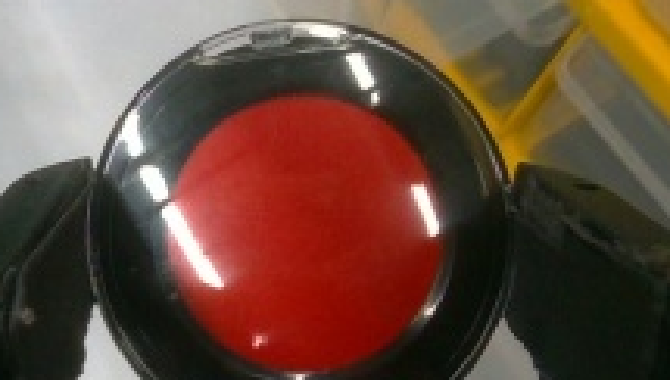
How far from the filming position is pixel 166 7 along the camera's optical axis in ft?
1.066

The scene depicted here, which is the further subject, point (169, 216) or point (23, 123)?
point (23, 123)

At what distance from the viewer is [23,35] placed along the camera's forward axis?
313mm

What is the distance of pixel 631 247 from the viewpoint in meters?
0.075

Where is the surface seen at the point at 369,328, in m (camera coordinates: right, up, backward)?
(0.004, -0.017, -0.085)

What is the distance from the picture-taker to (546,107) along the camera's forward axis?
0.832 ft

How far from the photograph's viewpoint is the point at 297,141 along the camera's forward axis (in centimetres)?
8.5

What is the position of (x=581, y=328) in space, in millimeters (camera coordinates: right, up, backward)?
(27, -15, -81)

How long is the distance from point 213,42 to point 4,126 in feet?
0.828

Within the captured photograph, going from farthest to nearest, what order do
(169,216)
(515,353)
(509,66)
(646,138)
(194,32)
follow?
1. (194,32)
2. (515,353)
3. (509,66)
4. (646,138)
5. (169,216)

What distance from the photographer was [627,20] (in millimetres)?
198

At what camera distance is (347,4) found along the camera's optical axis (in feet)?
0.403

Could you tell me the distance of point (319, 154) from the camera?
85 mm

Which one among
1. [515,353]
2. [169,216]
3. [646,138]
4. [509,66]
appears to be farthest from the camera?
[515,353]

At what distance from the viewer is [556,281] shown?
86mm

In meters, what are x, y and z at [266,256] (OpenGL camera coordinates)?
(-0.009, -0.008, -0.084)

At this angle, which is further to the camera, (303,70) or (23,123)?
(23,123)

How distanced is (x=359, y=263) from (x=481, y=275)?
0.015m

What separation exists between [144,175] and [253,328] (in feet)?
0.076

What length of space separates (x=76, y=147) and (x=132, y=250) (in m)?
0.234

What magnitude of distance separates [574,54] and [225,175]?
162mm

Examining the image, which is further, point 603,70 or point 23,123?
point 23,123
